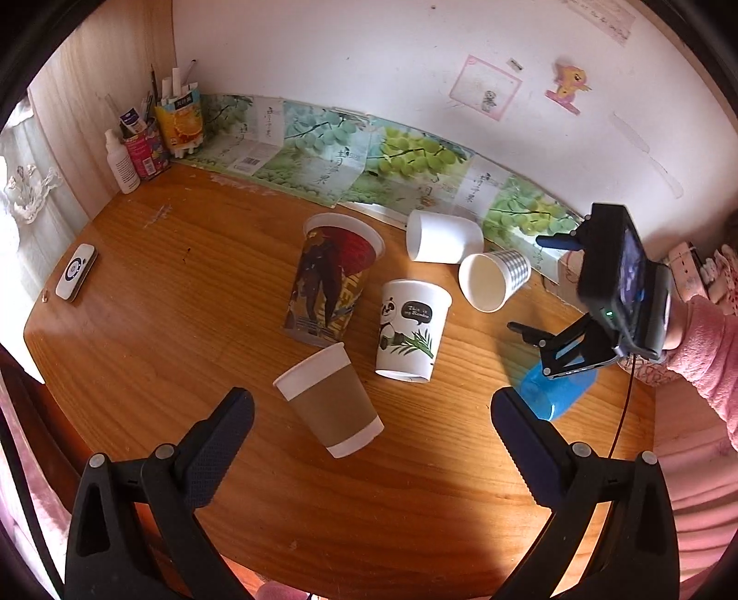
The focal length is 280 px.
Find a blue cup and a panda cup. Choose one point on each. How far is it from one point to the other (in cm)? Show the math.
Blue cup: pixel (556, 393), depth ≈ 24.8 cm
Panda cup: pixel (411, 330), depth ≈ 24.6 cm
Offset in the image plane ≈ 18.0 cm
Depth offset = 24.8 - 24.6 = 0.2 cm
Straight-line distance = sqrt(offset in the image plane^2 + depth offset^2) = sqrt(18.0^2 + 0.2^2) = 18.0 cm
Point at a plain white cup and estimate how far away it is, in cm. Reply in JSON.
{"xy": [443, 238], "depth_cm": 31.6}
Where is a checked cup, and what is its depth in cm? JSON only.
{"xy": [494, 279], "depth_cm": 30.4}
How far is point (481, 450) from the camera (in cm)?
26.1
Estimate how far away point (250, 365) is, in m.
0.265
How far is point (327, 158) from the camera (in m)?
0.424
